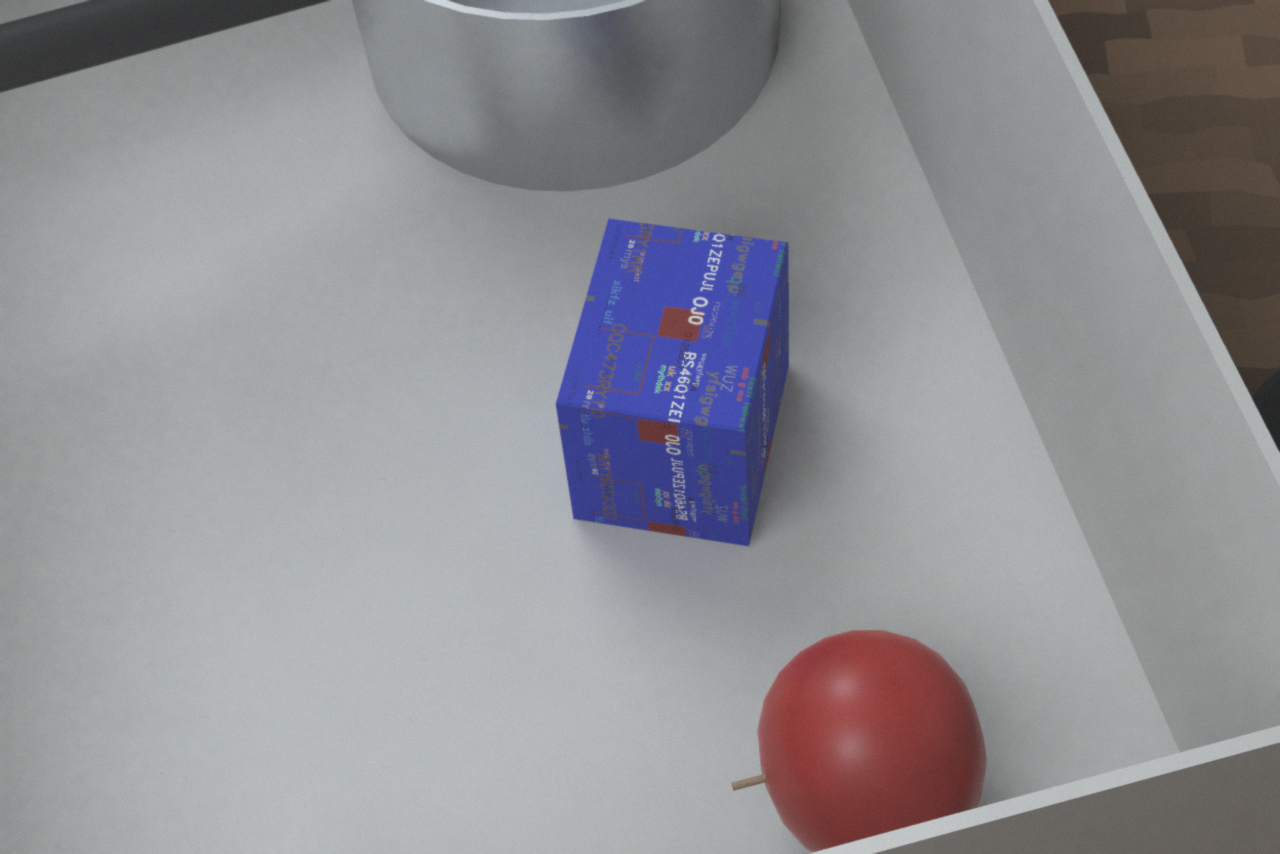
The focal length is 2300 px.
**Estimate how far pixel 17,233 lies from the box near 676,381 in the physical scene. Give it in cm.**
29.3

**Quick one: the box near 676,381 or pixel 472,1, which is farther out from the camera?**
pixel 472,1

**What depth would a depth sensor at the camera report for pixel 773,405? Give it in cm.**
78.9

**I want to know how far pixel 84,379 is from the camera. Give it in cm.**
83.5

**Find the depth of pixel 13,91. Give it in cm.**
91.7

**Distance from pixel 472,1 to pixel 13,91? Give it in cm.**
18.7

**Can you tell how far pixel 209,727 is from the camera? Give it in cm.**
75.3

